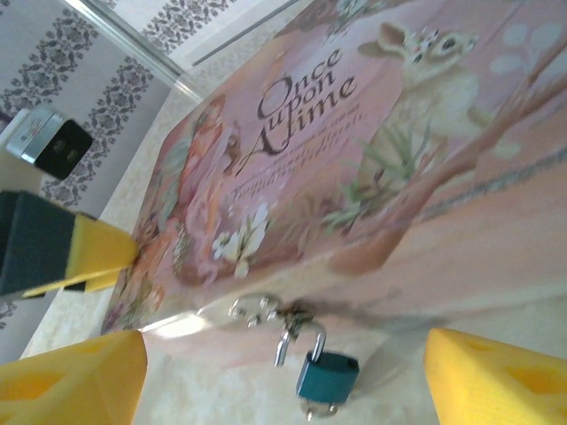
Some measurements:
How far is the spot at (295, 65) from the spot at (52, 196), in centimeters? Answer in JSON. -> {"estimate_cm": 69.5}
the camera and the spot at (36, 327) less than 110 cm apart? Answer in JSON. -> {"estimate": true}
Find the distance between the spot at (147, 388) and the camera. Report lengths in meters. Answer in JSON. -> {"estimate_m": 0.294}
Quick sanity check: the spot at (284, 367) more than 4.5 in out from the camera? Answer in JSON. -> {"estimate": true}
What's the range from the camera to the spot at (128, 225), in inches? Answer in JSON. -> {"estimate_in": 20.9}
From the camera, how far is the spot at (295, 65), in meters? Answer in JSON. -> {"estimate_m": 0.184}
